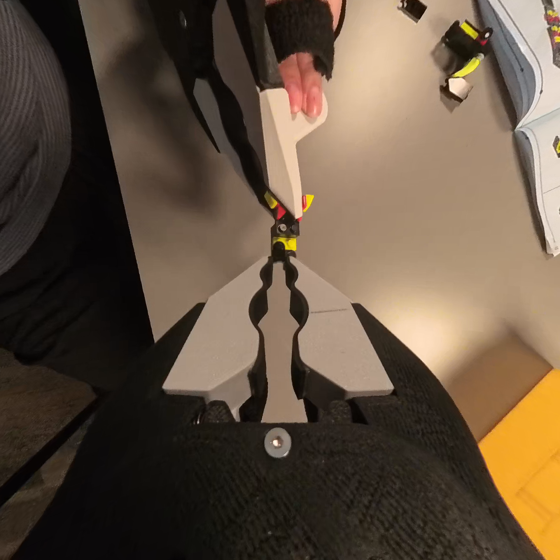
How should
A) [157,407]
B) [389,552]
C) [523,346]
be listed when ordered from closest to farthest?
[389,552]
[157,407]
[523,346]

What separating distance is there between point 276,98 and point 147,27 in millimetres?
168

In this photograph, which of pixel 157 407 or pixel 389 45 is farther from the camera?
pixel 389 45

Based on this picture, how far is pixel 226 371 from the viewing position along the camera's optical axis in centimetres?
6.9

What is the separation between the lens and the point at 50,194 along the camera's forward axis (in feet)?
0.77

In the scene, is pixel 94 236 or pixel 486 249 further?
pixel 94 236

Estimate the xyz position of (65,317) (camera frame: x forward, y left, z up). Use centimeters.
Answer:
(28.9, 26.4, -4.6)

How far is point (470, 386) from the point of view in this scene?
261 mm

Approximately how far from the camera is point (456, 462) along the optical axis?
5.0 cm

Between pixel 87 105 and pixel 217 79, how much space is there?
0.21 m

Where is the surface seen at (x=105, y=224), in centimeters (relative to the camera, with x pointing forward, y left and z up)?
(28.8, 21.3, 6.8)

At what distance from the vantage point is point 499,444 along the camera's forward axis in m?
0.25

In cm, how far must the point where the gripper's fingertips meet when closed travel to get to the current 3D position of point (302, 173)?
10.3

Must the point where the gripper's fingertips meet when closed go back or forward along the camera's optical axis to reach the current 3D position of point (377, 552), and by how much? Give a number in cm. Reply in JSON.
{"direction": "back", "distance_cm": 11.6}

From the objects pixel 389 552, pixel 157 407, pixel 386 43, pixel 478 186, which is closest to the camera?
pixel 389 552

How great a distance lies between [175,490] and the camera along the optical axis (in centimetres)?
4.4

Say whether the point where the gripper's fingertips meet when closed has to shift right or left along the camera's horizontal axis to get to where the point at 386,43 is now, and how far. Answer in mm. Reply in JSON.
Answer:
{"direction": "right", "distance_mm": 93}

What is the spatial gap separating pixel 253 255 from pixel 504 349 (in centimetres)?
29.3

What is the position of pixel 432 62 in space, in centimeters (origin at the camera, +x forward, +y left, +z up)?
(20.9, -13.6, 19.4)

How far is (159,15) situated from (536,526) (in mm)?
458

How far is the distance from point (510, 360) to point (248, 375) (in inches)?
13.15

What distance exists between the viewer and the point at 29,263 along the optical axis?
253mm

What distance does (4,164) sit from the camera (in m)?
0.20

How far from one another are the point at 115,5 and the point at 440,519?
327 mm

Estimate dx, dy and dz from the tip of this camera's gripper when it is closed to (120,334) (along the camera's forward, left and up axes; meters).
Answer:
(0.155, 0.210, -0.085)

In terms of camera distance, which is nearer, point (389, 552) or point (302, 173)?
point (389, 552)

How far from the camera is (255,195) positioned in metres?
0.15
